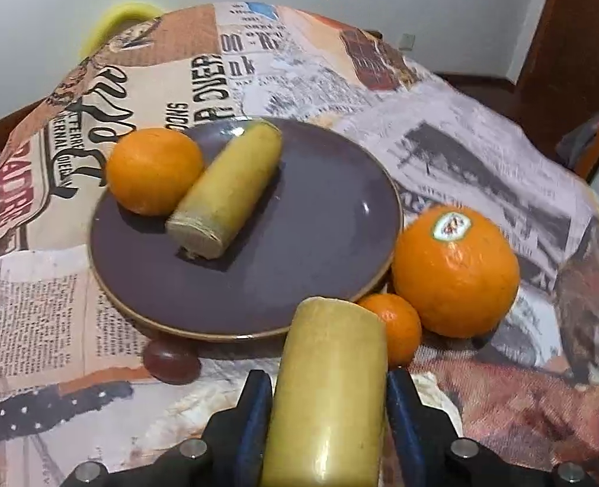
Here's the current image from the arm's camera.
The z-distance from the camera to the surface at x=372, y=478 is 3.3 inches.
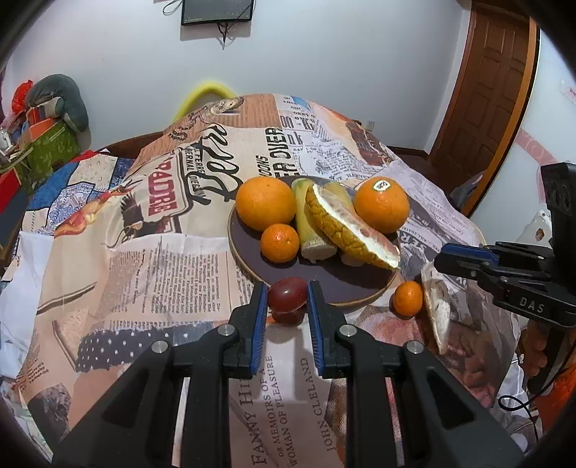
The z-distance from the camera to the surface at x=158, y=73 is 35.2 inches.
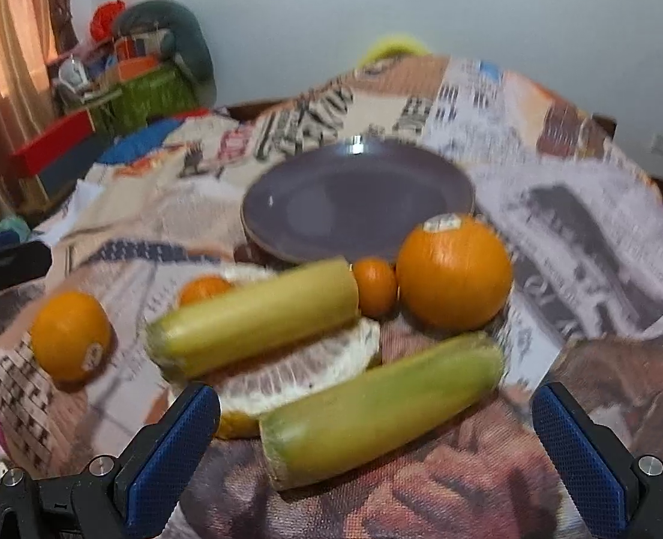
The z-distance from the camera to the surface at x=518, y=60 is 47.0 inches.
